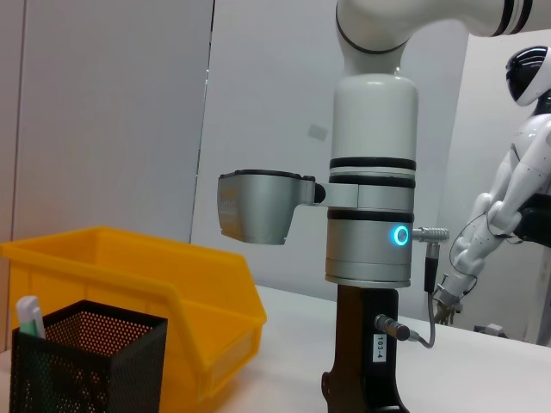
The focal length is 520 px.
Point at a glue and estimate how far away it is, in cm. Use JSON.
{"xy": [30, 313], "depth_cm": 32.9}
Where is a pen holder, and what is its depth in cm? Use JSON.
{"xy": [86, 360], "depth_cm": 31.2}
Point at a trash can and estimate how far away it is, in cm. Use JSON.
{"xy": [130, 283], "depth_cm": 42.9}
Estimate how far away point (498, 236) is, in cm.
183.5
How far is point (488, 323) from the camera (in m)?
2.510
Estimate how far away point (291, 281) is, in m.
0.871
